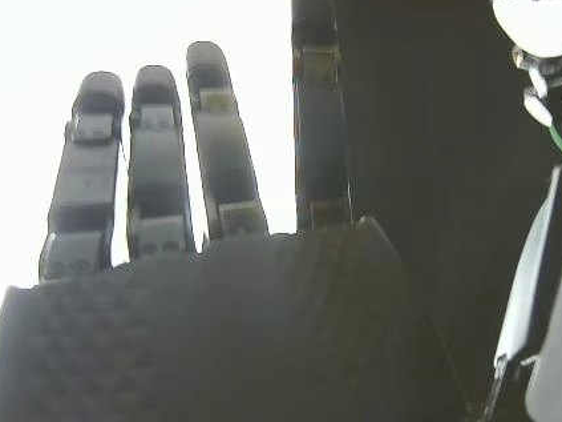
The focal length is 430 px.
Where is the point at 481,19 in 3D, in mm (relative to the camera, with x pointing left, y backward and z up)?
(-376, -760, 362)

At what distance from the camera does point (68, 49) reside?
43.3 cm

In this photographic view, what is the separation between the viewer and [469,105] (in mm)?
810

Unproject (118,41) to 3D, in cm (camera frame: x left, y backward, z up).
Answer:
(16.9, -46.1, 17.7)

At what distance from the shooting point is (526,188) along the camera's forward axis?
0.79 m

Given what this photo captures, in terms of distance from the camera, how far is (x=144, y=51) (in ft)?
1.59

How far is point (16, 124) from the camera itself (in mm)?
424

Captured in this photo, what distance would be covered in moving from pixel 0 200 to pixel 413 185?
0.71 meters

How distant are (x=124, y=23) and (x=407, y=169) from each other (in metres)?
0.61

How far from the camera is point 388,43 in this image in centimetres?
83.0

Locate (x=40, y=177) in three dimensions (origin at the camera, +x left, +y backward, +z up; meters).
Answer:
(0.243, -0.451, 0.033)

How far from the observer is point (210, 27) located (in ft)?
1.72

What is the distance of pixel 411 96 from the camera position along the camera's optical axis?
0.85 metres

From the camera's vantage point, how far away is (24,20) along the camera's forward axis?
0.40m
